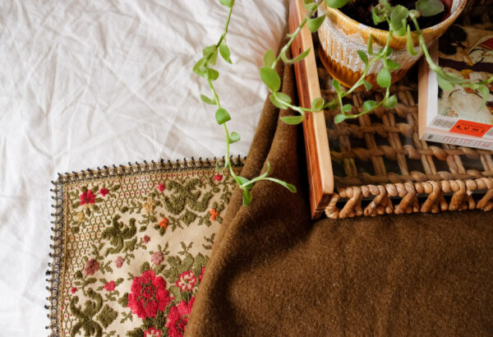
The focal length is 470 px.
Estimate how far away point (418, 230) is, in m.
0.618
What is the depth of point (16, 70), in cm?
78.8
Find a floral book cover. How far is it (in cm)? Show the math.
Location: (459, 100)
Edges: (453, 143), (464, 26)
Span in the image = sqrt((464 - 453)^2 + (143 - 26)^2) = 118 px
Real span ≈ 15.5 cm
Distance = focal length * real span / span in the image = 470 * 15.5 / 118 = 61.7 cm
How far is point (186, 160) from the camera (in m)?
0.737
